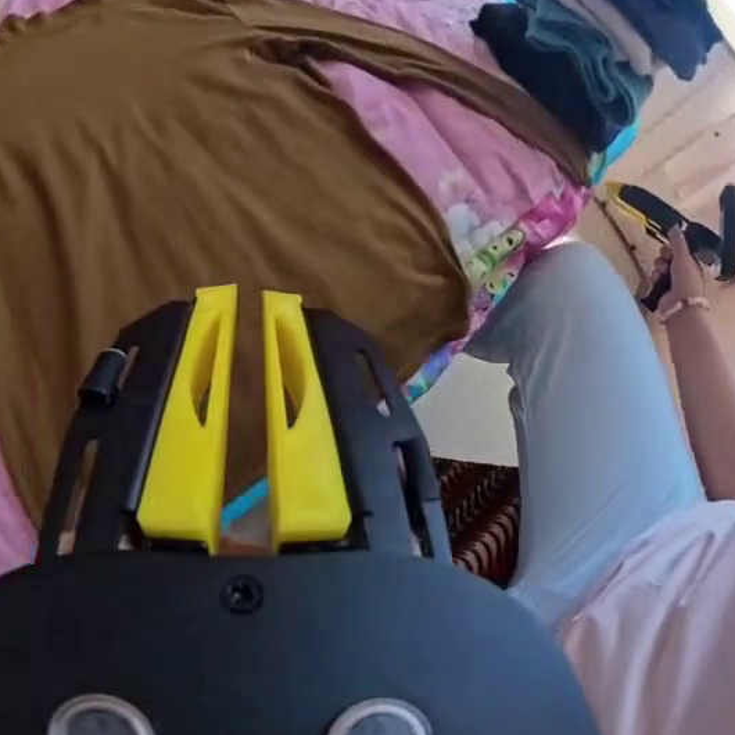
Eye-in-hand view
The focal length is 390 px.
The pink flowered bedspread near (3, 497) from the brown long sleeve near (169, 165), distance? 34.7 centimeters
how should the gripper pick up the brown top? pinch an edge gently and lift slowly
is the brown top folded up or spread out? spread out flat
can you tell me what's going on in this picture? a black gripper with yellow fingers is held over a brown long-sleeved top on a pink patterned cloth, with a pile of clothes nearby and a person in light blue trousers beside it.
Depth of the brown long sleeve near (169, 165) from the viewer? 30.6 centimeters
If I'm looking through this camera, how far away is the surface at (27, 535)? 23.2 centimeters
distance from camera to the pink flowered bedspread near (3, 497)? 22.3 centimeters
